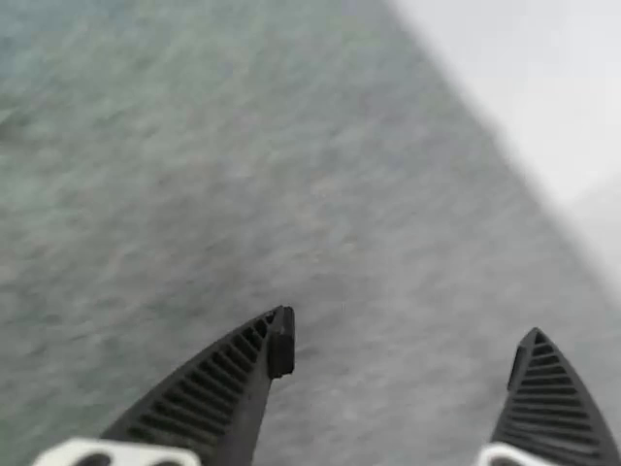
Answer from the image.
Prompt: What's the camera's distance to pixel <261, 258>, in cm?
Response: 24.0 centimeters

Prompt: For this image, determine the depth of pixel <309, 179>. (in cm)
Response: 28.1 centimeters

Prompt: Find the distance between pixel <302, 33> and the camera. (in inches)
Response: 13.8 inches

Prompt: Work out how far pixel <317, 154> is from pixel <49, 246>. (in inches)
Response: 6.5 inches

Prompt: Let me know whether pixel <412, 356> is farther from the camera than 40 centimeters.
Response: No

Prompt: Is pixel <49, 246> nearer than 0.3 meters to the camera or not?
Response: Yes

